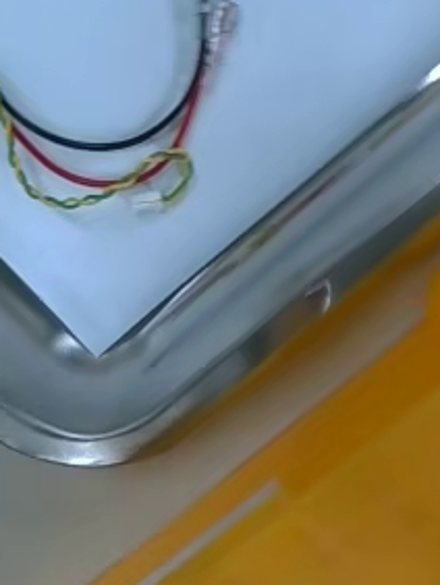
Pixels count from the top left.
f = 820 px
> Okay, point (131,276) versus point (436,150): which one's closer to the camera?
point (436,150)
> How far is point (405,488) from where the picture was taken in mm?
172
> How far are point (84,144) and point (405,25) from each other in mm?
88
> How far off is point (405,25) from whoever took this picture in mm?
199
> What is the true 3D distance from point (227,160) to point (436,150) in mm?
55
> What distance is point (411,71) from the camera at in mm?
204
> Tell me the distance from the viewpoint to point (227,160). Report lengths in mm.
215
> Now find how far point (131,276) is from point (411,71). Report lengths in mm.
93
